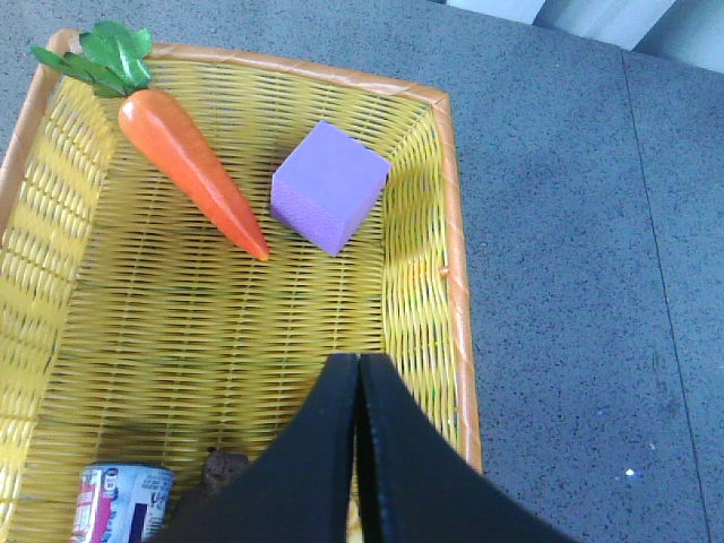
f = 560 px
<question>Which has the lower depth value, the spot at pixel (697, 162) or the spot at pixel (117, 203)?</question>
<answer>the spot at pixel (117, 203)</answer>
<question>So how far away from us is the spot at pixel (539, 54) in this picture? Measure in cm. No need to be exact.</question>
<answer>around 57 centimeters</answer>
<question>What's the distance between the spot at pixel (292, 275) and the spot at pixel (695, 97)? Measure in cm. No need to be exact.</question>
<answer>around 48 centimeters</answer>
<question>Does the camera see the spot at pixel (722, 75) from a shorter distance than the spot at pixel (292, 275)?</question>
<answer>no</answer>
